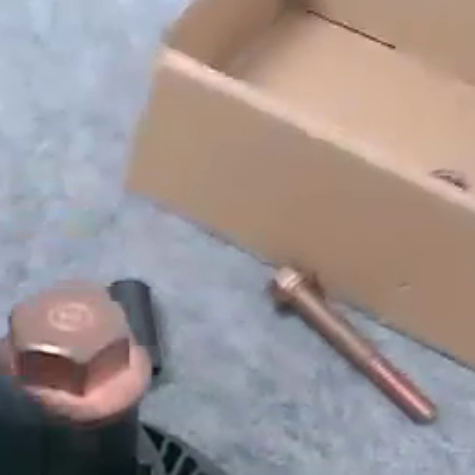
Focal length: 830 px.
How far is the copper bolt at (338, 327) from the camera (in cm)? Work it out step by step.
Real size ≈ 7.5 cm
Edges: (275, 273), (436, 411)
Apparent size = √((436 - 275)² + (411 - 273)²) = 212 px
Depth = focal length · real size / apparent size = 830 · 7.5 / 212 = 29.4 cm
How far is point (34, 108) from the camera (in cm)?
36.8
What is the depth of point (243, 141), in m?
0.300
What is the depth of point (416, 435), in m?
0.296
